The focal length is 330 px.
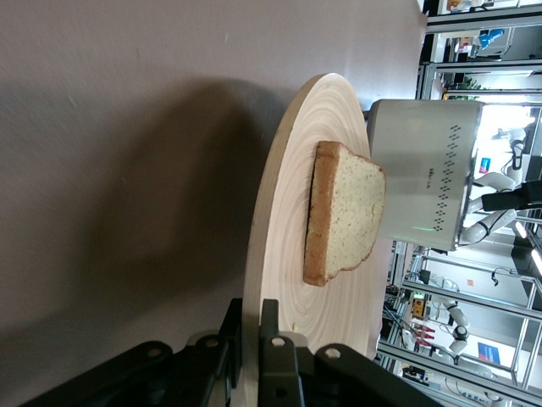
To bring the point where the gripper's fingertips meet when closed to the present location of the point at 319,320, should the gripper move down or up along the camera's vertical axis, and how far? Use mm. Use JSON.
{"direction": "down", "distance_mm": 32}

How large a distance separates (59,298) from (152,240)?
54 mm

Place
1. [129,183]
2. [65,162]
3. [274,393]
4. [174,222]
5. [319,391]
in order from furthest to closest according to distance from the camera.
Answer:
[174,222] > [129,183] > [65,162] > [319,391] > [274,393]

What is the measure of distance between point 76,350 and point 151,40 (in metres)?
0.156

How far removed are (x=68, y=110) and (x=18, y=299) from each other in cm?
7.9

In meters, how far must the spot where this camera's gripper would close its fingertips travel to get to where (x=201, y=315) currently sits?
0.087

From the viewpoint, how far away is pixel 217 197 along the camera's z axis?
23.3 cm

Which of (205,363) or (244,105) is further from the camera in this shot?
(244,105)

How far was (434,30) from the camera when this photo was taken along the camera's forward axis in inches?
43.57

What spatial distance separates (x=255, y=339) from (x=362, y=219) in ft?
0.550

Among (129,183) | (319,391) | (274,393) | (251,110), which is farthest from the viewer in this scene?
(251,110)

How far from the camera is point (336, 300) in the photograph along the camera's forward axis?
0.982 feet

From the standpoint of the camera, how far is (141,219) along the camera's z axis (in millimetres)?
177

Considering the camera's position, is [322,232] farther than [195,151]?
Yes

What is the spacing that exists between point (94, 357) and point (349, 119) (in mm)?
238

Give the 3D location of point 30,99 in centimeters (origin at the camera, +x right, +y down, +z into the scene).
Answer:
(-9.2, -4.1, 12.3)

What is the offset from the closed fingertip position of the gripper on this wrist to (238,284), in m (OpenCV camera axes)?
(-0.020, 0.003, 0.114)

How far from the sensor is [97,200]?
15.3 centimetres

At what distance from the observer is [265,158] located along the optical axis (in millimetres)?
286

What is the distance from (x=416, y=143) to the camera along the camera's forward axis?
505 millimetres

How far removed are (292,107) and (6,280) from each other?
0.152 m

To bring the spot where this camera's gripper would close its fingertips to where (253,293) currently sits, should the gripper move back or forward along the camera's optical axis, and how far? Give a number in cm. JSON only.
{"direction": "back", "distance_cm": 2.4}

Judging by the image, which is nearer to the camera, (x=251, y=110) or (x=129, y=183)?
(x=129, y=183)

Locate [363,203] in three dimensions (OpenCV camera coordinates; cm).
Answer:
(7.5, -0.3, 27.2)

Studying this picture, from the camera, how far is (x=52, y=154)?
13.2 cm

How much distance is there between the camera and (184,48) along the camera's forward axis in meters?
0.185

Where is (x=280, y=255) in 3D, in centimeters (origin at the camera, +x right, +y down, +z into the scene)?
(0.4, 3.1, 20.9)
